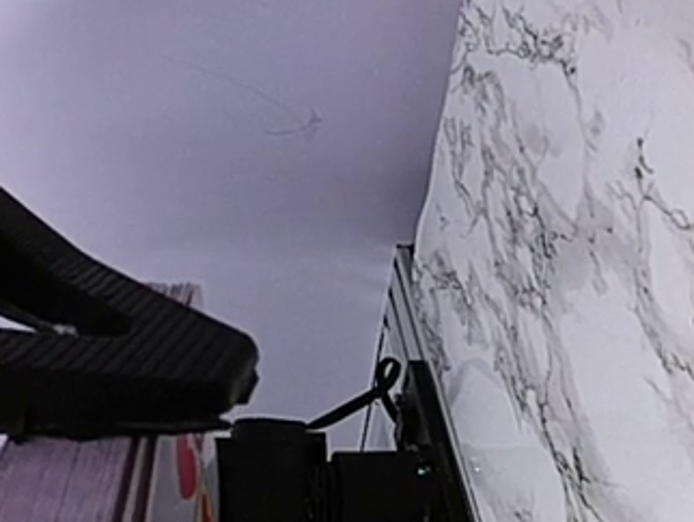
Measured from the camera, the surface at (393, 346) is 60.0 centimeters away.
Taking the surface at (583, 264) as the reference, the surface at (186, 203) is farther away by 28.9 centimeters.
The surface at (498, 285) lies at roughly 36.8 centimeters from the camera.
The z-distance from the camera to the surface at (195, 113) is 52.2 centimeters.
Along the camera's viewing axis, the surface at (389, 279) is 61.8 centimeters out.
